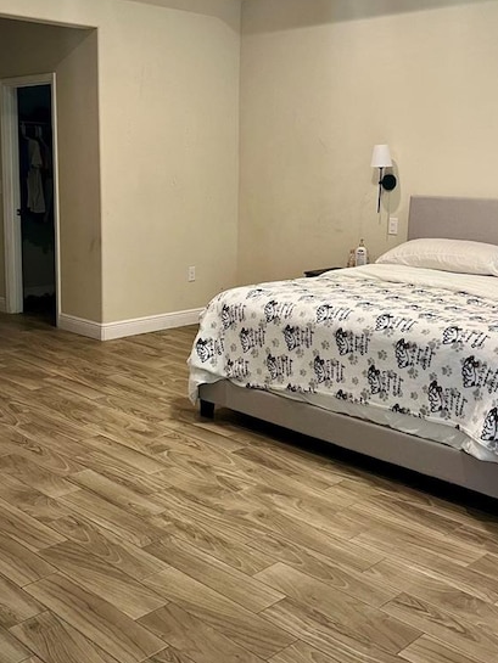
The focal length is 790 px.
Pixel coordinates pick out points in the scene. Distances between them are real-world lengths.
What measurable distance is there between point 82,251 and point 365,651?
13.9 ft

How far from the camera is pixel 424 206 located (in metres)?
5.28

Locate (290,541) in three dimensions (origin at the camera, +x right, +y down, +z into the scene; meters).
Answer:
(0.15, 0.77, 2.97)

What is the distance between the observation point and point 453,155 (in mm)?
5152

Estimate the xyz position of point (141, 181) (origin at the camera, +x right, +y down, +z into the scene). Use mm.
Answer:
(-807, -1129, 5892)

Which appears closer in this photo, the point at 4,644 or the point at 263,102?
the point at 4,644

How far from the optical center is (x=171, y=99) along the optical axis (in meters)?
5.94

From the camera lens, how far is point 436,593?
2.65m

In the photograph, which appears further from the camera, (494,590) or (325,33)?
(325,33)

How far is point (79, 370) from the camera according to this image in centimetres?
513

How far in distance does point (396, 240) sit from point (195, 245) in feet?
5.55

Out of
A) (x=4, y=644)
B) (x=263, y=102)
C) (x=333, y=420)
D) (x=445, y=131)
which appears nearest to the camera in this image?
(x=4, y=644)

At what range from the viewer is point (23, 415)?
4263mm

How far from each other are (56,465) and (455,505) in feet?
5.71

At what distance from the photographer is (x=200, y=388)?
4.22 metres

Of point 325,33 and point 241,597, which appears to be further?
point 325,33

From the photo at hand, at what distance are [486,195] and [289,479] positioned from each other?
251 centimetres

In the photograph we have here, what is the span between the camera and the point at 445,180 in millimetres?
5221

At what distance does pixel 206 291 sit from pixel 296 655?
4449mm

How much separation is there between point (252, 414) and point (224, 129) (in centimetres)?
313

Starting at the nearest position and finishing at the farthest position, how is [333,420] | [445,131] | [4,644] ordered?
[4,644] < [333,420] < [445,131]

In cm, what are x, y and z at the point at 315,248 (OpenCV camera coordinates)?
(51, -64, 608)

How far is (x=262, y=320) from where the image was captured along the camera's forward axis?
390 cm
